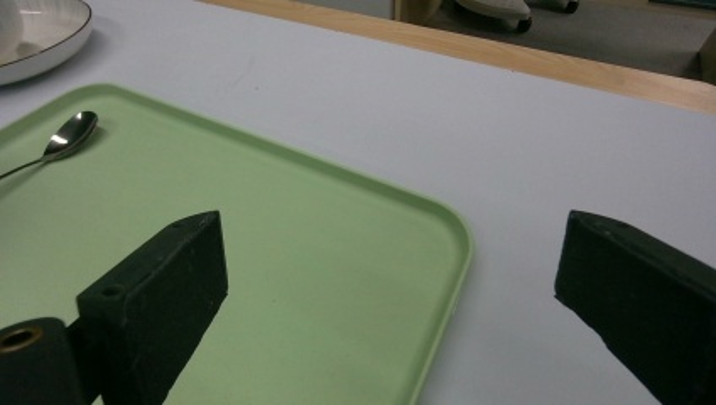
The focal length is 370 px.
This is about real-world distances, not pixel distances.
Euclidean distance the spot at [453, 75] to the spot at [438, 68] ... 1.8 centimeters
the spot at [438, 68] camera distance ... 36.2 centimeters
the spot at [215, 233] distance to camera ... 8.5 centimeters
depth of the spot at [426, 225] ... 23.6 centimeters
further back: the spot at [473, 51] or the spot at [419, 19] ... the spot at [419, 19]
